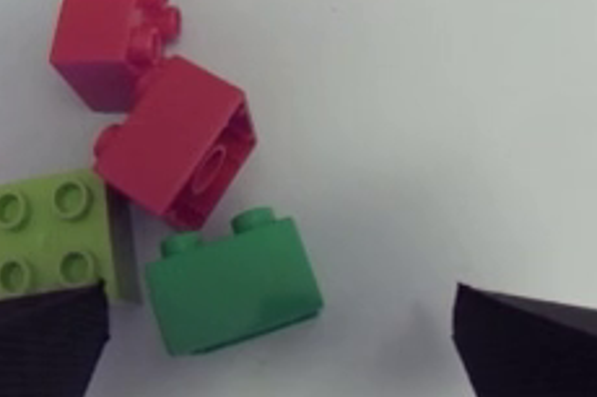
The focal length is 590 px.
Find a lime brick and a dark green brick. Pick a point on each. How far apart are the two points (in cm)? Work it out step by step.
Lime brick: pixel (55, 234), depth ≈ 12.8 cm
Dark green brick: pixel (237, 284), depth ≈ 11.4 cm
Offset in the image plane ≈ 4.4 cm
Depth offset = 12.8 - 11.4 = 1.4 cm
Distance = √(offset in the image plane² + depth offset²) = √(4.4² + 1.4²) = 4.6 cm
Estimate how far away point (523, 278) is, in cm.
13.9
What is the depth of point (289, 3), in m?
0.165
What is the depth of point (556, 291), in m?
0.137
